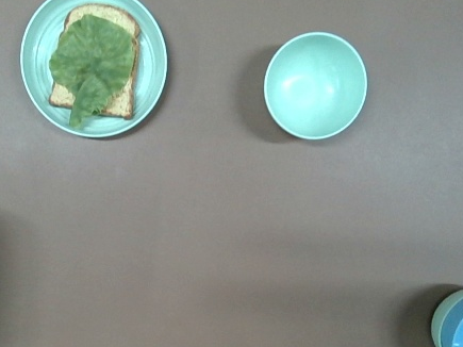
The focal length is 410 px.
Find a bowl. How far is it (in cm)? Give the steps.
Position in the image: (314, 79)
Endpoints: (315, 32), (315, 138)
Apparent size = 138 − 32 = 106 px
True size ≈ 13.5 cm
Distance = focal length × true size ÷ apparent size = 410 × 13.5 ÷ 106 = 52.2 cm
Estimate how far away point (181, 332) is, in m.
0.64
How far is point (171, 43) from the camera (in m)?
0.58
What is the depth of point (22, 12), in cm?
57.0
